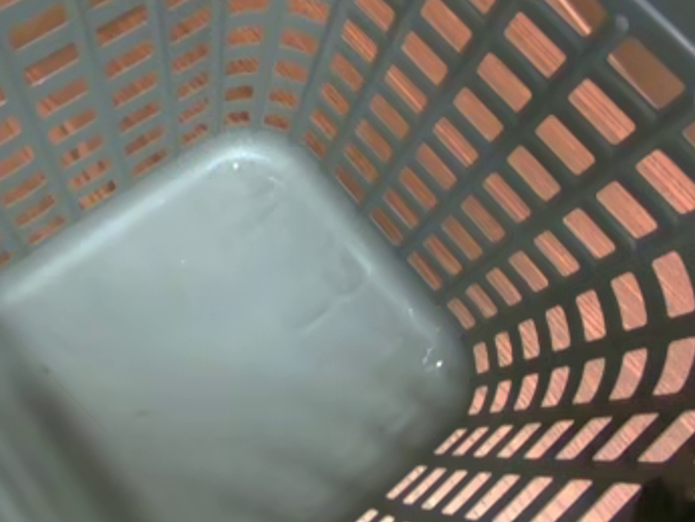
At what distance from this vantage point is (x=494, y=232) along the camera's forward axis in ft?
1.091

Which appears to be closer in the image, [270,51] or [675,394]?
[675,394]

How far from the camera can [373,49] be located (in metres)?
0.319

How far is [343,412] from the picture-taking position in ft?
1.253

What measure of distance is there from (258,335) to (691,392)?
0.728 ft

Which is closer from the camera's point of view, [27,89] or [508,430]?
[27,89]

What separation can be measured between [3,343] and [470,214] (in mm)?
267

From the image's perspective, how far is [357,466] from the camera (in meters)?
0.373

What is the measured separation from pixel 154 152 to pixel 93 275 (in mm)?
82

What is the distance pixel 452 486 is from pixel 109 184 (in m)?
0.246

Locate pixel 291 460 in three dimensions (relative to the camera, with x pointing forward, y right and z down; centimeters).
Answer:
(36.7, -3.2, 11.3)

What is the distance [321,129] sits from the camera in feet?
1.288

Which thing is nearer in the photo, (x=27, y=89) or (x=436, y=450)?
(x=27, y=89)

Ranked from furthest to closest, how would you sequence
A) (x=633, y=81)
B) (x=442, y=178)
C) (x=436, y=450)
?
(x=436, y=450), (x=442, y=178), (x=633, y=81)

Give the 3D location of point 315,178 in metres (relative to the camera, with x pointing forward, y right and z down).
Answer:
(0.419, -0.022, -0.052)

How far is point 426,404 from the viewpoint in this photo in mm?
393

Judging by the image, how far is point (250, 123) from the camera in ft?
1.337

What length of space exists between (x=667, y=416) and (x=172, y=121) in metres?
0.272

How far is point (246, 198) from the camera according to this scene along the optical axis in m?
0.411

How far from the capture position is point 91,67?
28.0cm

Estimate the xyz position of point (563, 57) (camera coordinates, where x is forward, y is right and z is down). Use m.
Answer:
(0.251, 0.075, -0.073)

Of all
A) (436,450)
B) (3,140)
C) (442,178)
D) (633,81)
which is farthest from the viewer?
(436,450)

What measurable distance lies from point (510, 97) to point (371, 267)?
6.30 inches
